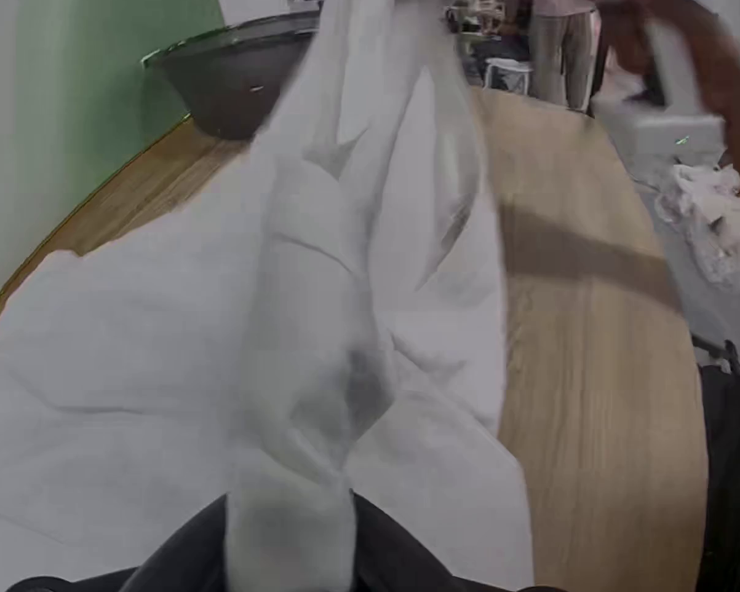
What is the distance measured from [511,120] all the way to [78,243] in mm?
651

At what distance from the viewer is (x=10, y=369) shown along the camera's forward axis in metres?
0.17

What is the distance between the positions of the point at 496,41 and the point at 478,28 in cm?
90.1

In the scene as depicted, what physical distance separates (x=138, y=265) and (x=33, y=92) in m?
0.34

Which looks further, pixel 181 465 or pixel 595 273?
pixel 595 273

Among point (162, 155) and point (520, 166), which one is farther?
point (162, 155)

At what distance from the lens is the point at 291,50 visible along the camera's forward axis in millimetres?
330

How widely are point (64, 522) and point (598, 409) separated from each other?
34.3 cm

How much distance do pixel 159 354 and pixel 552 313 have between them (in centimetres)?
28.2

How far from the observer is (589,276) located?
278mm

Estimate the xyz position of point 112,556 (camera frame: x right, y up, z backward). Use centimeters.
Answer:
(-13.0, -14.1, -11.5)

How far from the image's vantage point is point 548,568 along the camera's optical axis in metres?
0.14

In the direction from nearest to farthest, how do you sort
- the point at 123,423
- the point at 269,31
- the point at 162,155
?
1. the point at 123,423
2. the point at 162,155
3. the point at 269,31

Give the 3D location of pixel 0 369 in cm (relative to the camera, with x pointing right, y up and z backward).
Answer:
(-29.3, -5.7, -16.7)

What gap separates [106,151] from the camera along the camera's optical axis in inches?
15.74

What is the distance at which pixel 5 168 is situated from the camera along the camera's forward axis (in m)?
0.24

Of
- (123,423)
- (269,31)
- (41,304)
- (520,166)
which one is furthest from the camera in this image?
(269,31)

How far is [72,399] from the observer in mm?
167

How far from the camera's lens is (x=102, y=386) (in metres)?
0.18

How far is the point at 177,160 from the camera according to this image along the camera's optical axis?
43.2cm

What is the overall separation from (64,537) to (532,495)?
0.27 m

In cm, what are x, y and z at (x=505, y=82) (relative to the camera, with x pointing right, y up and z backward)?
(98.4, 143.0, -202.6)
